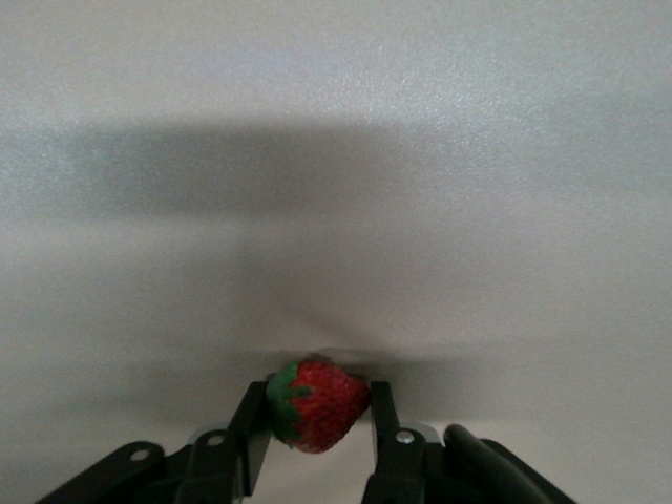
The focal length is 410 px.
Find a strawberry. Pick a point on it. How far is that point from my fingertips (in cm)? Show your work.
Where the fingertips would meet: pixel (311, 401), depth ~ 16.4 cm
Strawberry: pixel (316, 401), depth ~ 14.0 cm
Forward = object depth - fingertip depth = 14.0 - 16.4 = -2.4 cm
Right of the fingertips ~ 0.3 cm
Down from the fingertips ~ -0.9 cm
Total distance = sqrt(forward**2 + right**2 + down**2) = sqrt((-2.4)**2 + 0.3**2 + (-0.9)**2) = 2.6 cm
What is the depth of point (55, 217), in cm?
14.0
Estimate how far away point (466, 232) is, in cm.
14.4
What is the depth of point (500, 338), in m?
0.154
